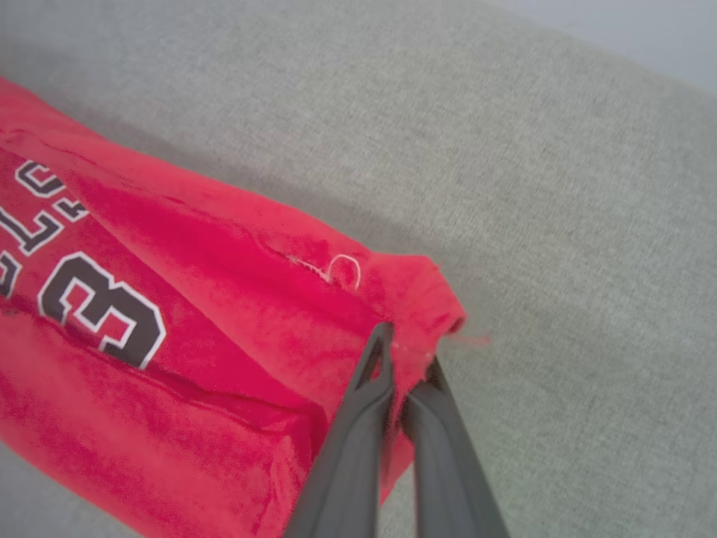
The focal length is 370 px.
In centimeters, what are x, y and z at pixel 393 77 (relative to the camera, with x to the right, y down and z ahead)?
(2.2, -12.0, 23.8)

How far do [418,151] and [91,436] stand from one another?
226mm

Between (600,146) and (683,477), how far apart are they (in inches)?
7.12

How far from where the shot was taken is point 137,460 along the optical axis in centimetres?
17.7

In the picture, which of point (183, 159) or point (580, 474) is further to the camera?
point (183, 159)

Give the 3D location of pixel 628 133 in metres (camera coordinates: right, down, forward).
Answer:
(0.161, -0.082, 0.210)

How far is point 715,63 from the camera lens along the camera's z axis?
0.344 metres

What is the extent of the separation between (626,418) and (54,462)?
0.926 feet

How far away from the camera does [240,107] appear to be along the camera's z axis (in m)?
0.242

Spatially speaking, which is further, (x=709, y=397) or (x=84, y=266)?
(x=84, y=266)

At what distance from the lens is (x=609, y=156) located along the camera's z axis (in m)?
0.205

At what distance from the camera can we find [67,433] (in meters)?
0.187

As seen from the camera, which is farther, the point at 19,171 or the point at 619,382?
the point at 19,171

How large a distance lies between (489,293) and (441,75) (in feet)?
0.473

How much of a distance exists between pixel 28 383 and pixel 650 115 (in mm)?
383

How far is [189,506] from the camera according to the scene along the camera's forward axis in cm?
16.7

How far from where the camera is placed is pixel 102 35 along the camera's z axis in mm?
282

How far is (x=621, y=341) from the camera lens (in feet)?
0.557

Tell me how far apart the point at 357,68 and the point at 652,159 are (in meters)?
0.187

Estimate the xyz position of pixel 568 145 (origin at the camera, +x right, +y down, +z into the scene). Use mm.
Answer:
(123, -73, 209)

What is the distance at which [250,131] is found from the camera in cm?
23.4
